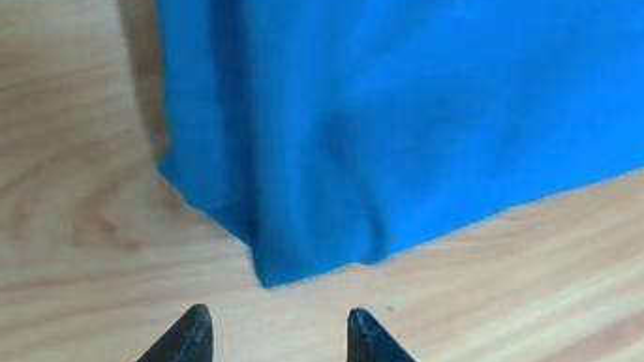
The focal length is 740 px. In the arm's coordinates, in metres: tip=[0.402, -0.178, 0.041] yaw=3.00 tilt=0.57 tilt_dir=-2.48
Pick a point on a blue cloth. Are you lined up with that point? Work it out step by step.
Blue cloth: pixel (455, 2)
Where the gripper would land: (227, 268)
Gap right in the picture ≈ 0.040 m
Gap up in the picture ≈ 0.062 m
Picture right, in the arm's axes = (cos(yaw), sin(yaw)) = (cos(3.00), sin(3.00)) = (-0.990, 0.141)
Picture up, in the arm's axes = (-sin(yaw), cos(yaw)) = (-0.141, -0.990)
Move = gap right × picture right + gap up × picture up = 0.040 × (-0.990, 0.141) + 0.062 × (-0.141, -0.990) = (-0.048, -0.056) m
Goal = tip + move = (0.402, -0.178) + (-0.048, -0.056) = (0.354, -0.234) m
Distance to move = √((-0.048)² + (-0.056)²) = 0.074 m
Lined up (within 0.02 m)? 0.074 ≥ 0.02, so no
